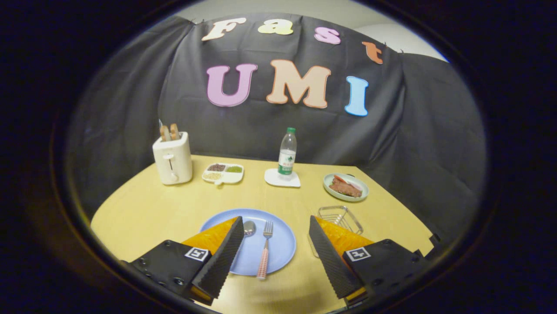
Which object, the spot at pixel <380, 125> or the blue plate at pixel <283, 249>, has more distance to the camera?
The spot at pixel <380, 125>.
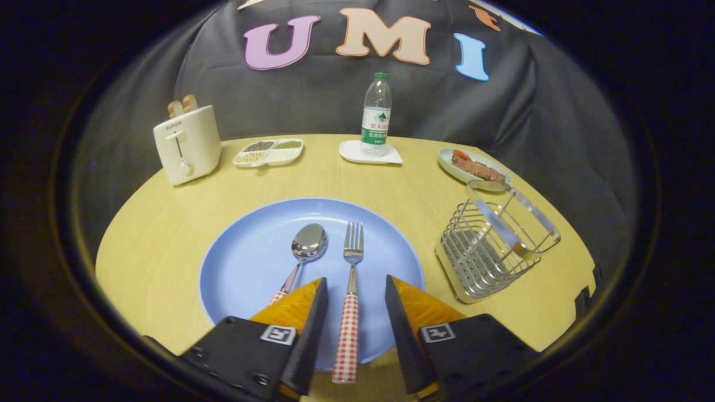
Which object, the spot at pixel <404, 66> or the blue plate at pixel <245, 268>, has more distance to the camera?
The spot at pixel <404, 66>.
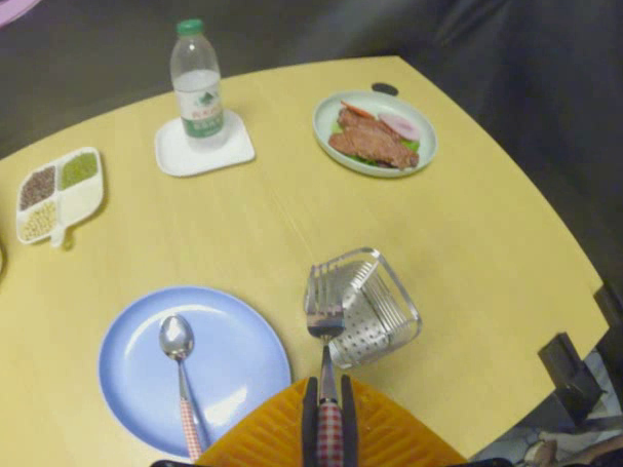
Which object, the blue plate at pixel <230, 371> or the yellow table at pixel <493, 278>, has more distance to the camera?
The yellow table.
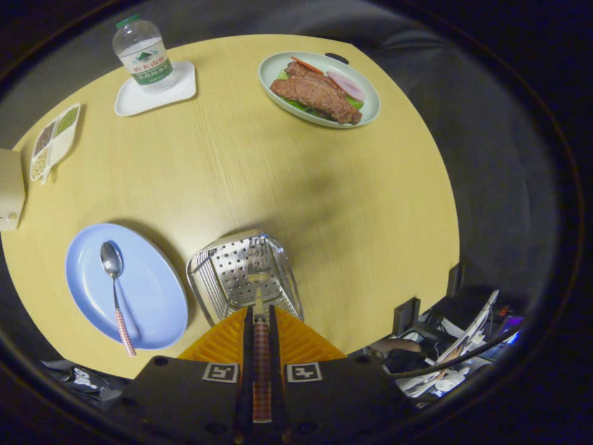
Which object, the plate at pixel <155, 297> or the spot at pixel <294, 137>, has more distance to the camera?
The spot at pixel <294, 137>.
